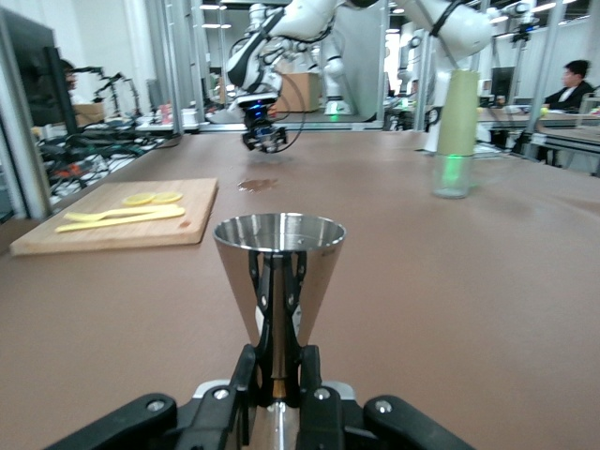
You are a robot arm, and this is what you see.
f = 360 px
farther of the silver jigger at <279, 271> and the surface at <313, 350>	the surface at <313, 350>
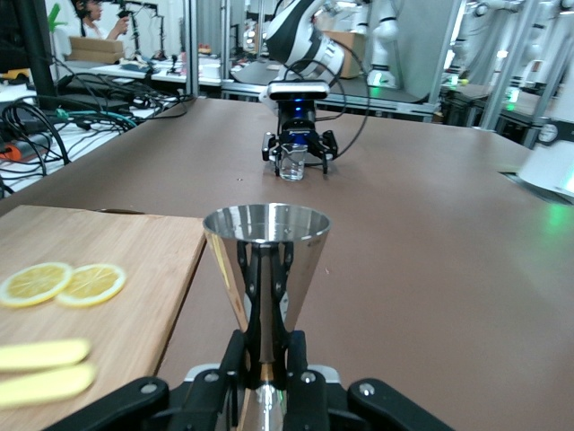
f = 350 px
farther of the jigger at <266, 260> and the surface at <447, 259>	the surface at <447, 259>
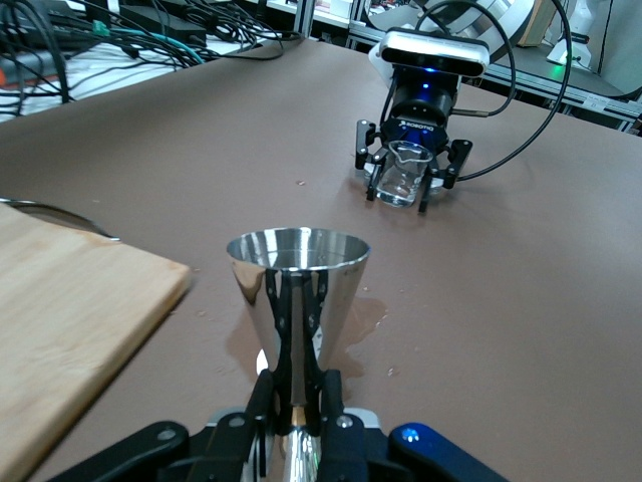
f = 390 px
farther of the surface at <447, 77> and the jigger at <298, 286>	the surface at <447, 77>
